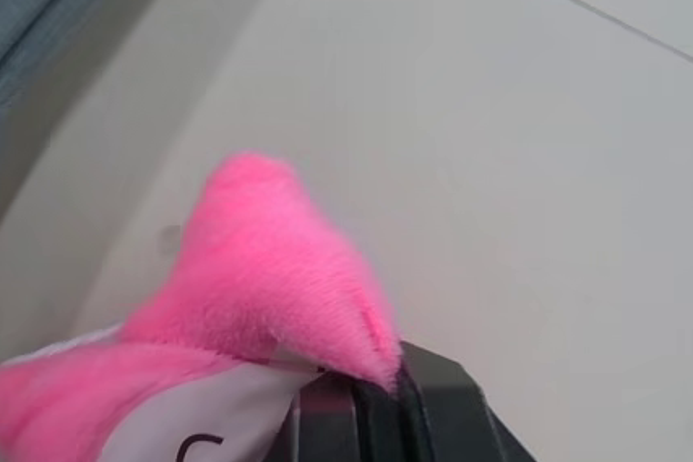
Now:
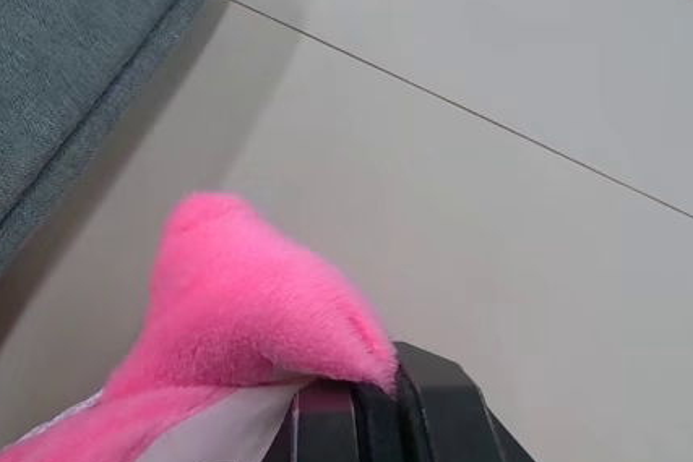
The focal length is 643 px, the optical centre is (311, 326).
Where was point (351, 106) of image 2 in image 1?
out of view
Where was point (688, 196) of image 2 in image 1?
out of view
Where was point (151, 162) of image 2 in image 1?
[169, 8]
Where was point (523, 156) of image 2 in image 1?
[542, 21]
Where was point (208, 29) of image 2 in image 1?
out of view
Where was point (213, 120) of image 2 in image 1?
out of view
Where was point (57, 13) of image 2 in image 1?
out of view
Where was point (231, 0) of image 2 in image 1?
out of view
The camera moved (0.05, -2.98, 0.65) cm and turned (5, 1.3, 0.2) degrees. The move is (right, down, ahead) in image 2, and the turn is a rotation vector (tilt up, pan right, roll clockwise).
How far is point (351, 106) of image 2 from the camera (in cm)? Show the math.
Match in image 1: out of view, so can't triangulate
Depth by eye ≈ 23.4 cm
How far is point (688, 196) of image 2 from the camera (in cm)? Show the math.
Match in image 1: out of view, so can't triangulate
Depth by eye ≈ 27.2 cm
